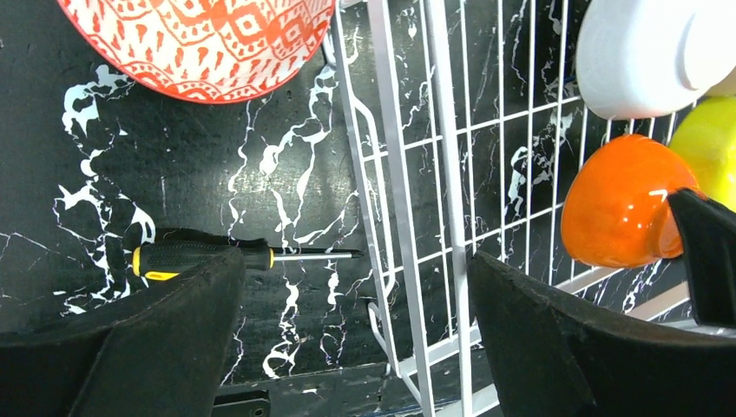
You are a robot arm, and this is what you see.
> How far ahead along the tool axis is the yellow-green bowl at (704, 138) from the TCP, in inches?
6.4
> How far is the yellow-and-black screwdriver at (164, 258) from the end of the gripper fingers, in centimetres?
13.7
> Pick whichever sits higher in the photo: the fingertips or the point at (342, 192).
the point at (342, 192)
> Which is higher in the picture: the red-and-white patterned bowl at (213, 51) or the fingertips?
the red-and-white patterned bowl at (213, 51)
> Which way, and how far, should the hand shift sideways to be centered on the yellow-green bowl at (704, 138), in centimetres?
right: 28.7
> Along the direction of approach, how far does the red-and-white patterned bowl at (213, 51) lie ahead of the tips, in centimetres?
11.4
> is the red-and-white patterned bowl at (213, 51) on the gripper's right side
no
